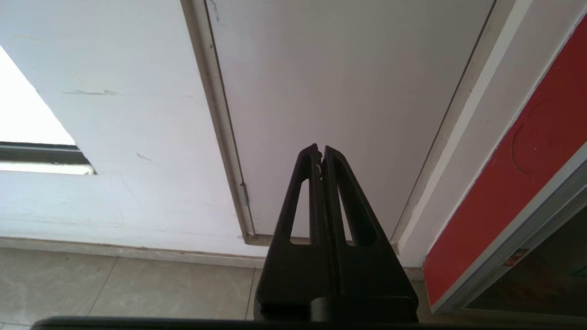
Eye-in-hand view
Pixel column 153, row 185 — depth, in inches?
35.2 inches or so.
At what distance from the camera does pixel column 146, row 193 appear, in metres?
Somewhere near 0.925 metres.
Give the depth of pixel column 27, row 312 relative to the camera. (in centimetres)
The camera is 112.4 centimetres from pixel column 27, row 312.
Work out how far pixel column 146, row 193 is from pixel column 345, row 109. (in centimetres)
Estimated: 65.9 centimetres.
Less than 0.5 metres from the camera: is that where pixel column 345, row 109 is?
No.
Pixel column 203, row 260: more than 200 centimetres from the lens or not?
No.
